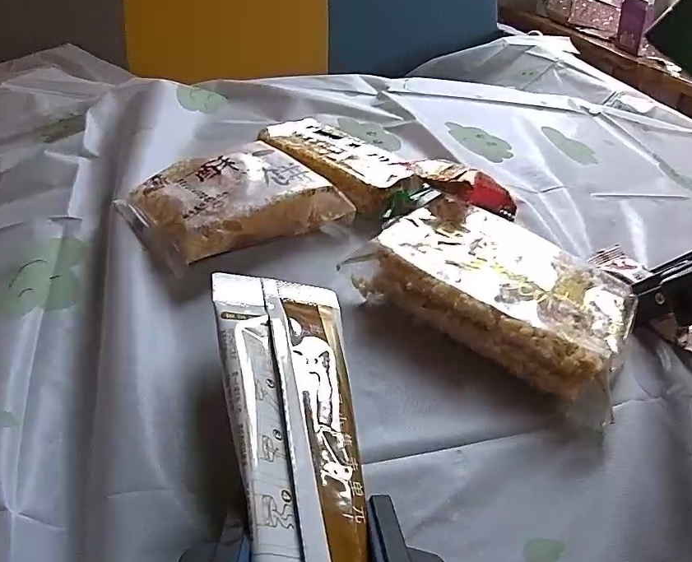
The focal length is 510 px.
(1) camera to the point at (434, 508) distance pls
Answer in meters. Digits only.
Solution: 0.127
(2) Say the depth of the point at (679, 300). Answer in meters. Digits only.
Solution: 0.151
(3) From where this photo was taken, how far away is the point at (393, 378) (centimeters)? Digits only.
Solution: 16.5
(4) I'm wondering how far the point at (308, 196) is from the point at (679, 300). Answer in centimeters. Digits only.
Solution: 15.5
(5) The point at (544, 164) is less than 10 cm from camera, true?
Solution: No
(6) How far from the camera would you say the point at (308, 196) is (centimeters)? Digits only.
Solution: 22.1
